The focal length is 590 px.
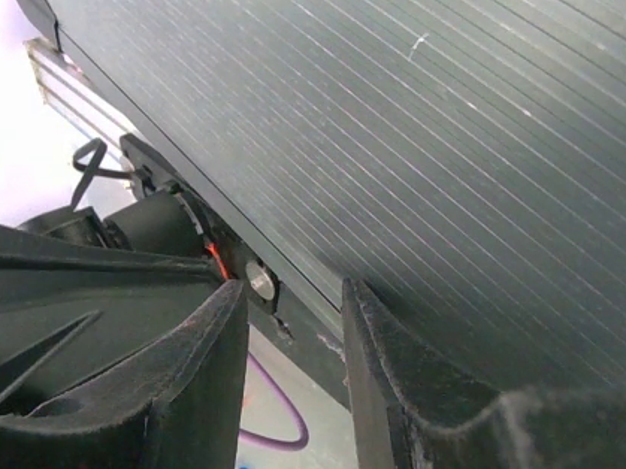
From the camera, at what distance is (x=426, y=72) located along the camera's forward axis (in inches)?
3.68

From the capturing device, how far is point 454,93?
0.298ft

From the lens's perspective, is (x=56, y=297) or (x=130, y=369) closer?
(x=130, y=369)

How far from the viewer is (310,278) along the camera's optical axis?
0.549 ft

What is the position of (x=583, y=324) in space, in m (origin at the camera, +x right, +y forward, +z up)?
(0.043, 0.093, -0.014)

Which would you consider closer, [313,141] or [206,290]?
[313,141]

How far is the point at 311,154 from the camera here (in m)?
0.132

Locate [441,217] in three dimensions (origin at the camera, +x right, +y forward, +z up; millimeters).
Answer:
(23, 107, 3)

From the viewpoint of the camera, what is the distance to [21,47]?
0.591 meters

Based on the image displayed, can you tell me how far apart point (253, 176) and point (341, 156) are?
0.152 ft

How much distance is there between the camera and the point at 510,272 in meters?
0.100

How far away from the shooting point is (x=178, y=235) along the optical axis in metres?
0.437

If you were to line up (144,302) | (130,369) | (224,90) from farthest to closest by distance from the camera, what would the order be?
(144,302) > (224,90) > (130,369)

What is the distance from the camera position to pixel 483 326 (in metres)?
0.113

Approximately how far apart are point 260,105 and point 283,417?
0.445 meters

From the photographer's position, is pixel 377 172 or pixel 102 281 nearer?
pixel 377 172

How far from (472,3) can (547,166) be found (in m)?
0.026

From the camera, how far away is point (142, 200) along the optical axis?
0.438m

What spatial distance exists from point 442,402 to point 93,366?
0.136 m

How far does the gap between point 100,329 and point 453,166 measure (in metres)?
0.119

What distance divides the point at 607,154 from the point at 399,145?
0.039 meters

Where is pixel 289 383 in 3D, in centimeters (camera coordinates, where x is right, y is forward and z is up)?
(-1.9, 48.4, -12.1)

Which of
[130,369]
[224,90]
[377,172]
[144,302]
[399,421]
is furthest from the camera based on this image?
[144,302]
